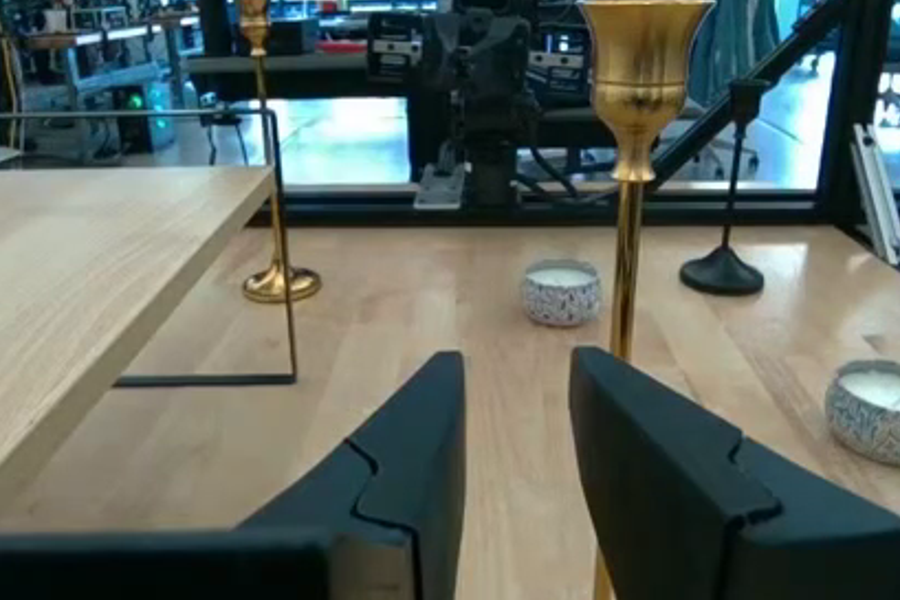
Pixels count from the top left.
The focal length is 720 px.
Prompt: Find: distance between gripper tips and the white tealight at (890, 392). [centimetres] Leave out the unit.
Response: 36.8

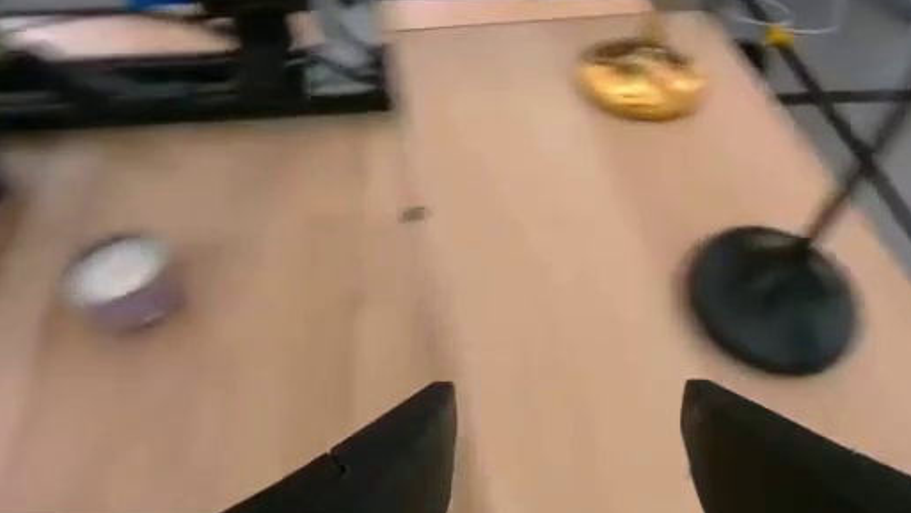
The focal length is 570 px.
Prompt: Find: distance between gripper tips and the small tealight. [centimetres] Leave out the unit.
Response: 34.7

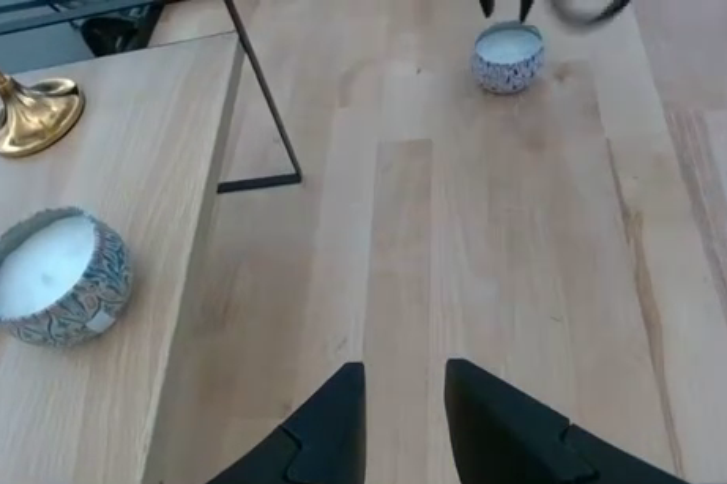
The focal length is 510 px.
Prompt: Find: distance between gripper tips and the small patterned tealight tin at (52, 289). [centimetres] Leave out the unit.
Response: 16.7

